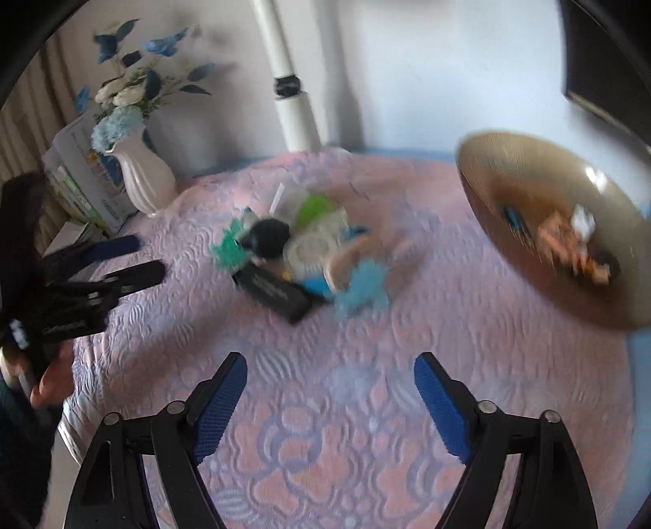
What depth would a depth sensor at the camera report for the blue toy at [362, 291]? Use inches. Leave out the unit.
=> 6.7
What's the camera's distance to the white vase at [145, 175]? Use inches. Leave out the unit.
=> 12.0
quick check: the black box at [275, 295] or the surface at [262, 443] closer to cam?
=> surface at [262, 443]
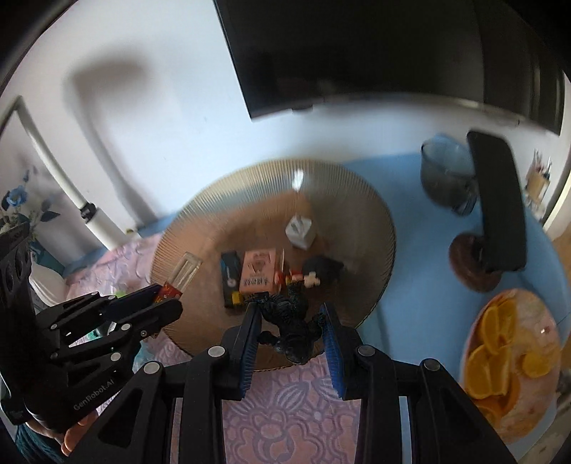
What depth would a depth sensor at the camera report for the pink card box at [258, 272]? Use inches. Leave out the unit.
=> 9.8
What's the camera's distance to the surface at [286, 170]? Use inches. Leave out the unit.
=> 11.6
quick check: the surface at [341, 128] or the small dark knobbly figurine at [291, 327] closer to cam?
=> small dark knobbly figurine at [291, 327]
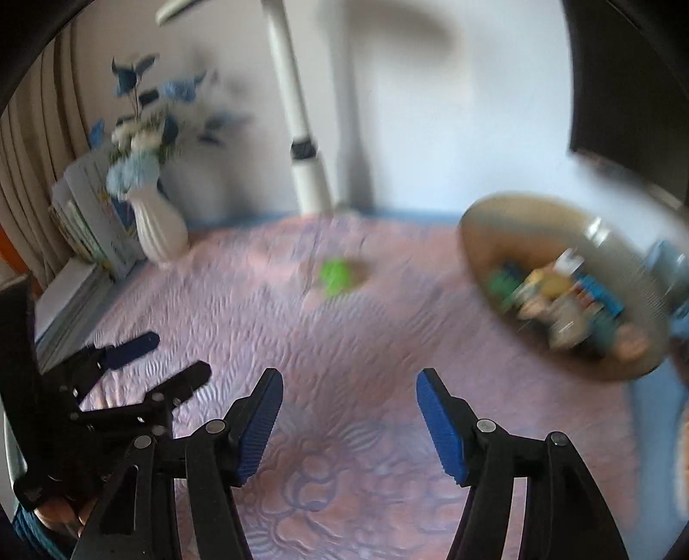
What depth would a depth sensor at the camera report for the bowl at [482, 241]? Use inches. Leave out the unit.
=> 10.8
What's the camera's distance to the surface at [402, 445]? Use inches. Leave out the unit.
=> 7.0
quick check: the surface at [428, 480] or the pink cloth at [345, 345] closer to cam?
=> surface at [428, 480]
